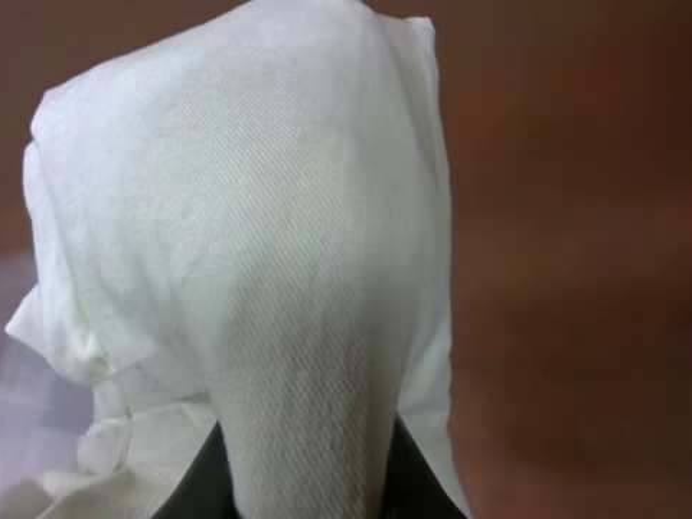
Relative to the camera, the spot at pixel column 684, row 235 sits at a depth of 26 cm.
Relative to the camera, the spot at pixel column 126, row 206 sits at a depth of 11 cm.
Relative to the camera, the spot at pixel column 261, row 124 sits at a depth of 10 cm.
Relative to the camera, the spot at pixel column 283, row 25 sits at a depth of 11 cm.
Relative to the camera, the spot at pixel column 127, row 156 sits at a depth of 11 cm.
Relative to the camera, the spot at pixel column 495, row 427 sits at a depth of 26 cm.
